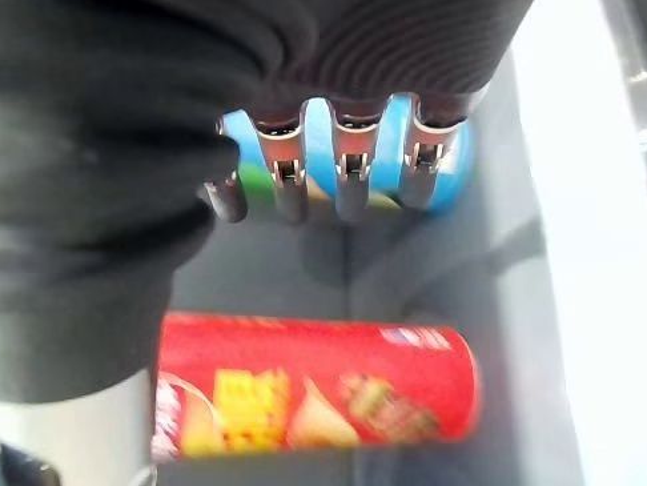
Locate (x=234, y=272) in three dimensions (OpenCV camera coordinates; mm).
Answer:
(-86, 29, 402)

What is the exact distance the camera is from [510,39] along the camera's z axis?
0.09 metres

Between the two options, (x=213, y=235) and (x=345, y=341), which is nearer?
(x=345, y=341)

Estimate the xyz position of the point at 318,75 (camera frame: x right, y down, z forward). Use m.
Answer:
(-0.001, -0.034, 0.089)

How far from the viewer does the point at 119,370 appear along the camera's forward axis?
0.06 meters

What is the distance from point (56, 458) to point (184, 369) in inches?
5.02

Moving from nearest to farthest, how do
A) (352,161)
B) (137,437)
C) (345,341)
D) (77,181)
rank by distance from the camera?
1. (77,181)
2. (137,437)
3. (352,161)
4. (345,341)

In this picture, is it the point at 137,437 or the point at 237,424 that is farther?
the point at 237,424

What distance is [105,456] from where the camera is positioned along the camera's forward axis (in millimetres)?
64

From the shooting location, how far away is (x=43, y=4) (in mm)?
40

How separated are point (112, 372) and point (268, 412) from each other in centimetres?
14.6

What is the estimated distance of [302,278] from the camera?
41.8 cm

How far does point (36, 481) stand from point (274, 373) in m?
0.14

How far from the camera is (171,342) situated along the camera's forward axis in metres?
0.19

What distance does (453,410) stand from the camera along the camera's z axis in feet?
0.77

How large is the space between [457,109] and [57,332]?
0.10m

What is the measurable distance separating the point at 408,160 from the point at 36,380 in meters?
0.12

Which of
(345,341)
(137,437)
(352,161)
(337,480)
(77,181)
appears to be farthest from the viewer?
(337,480)

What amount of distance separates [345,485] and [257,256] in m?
0.23

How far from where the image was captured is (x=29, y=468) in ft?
0.20

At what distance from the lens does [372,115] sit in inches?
5.21

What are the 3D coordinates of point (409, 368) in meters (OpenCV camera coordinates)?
(0.046, 0.068, 0.225)

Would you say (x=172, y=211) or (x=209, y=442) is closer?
(x=172, y=211)
